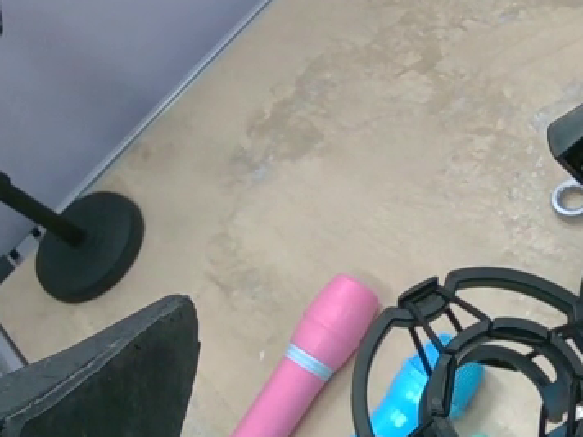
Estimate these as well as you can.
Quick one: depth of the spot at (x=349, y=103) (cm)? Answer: approx. 63.9cm
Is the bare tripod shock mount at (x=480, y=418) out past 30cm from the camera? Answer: yes
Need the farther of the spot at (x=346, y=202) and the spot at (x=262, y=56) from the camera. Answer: the spot at (x=262, y=56)
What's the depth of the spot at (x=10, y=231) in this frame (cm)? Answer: approx. 78.8cm
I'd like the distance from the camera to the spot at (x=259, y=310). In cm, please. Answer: approx. 57.1cm
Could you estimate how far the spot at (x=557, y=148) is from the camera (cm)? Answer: approx. 26.3cm
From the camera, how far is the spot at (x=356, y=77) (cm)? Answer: approx. 65.2cm
